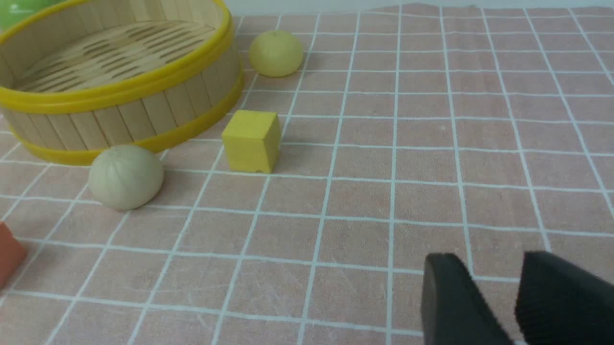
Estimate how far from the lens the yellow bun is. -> approx. 16.8 inches
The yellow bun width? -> approx. 2.2 inches
